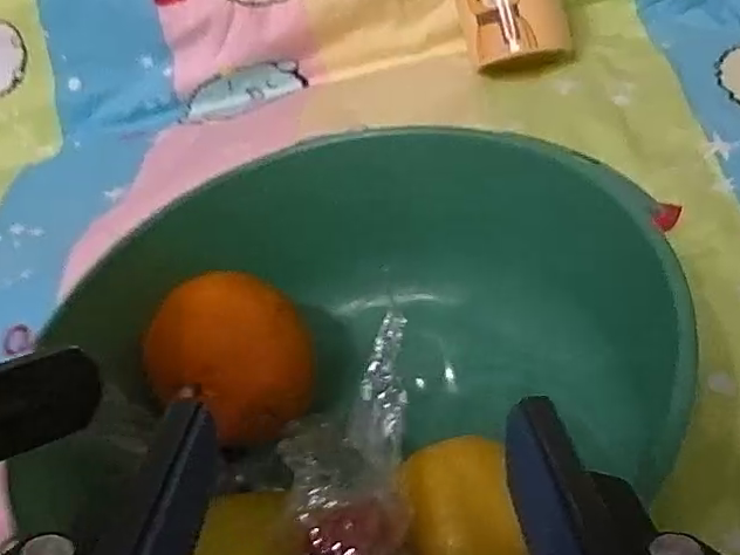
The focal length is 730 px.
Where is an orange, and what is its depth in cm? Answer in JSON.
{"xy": [230, 343], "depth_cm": 24.4}
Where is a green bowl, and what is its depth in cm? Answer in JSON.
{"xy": [529, 268], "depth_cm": 26.5}
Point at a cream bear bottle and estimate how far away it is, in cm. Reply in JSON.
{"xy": [509, 5], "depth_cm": 43.7}
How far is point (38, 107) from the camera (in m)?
0.59
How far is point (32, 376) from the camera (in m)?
0.14
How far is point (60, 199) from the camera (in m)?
0.49
